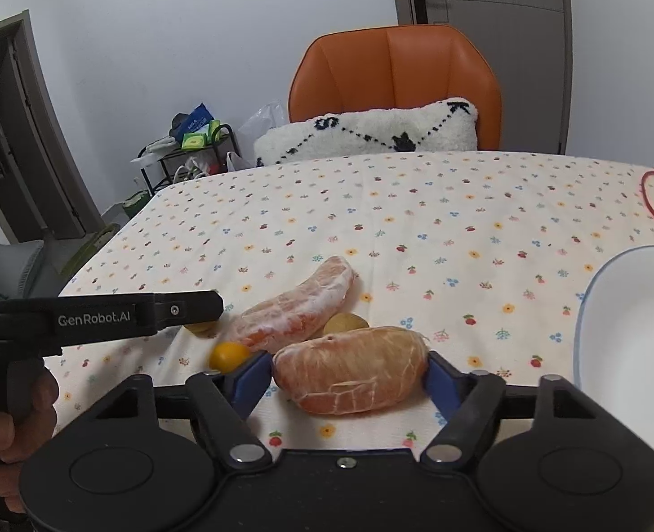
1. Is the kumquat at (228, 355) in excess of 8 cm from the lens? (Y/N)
Y.
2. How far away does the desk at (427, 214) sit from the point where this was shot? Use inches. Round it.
About 10 in.
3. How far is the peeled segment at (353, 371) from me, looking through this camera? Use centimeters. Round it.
About 14 cm.
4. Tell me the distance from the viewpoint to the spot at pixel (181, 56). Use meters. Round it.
About 1.56 m.
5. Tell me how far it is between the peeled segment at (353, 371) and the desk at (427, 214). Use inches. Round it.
About 7 in.
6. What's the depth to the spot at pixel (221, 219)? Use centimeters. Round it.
About 33 cm.
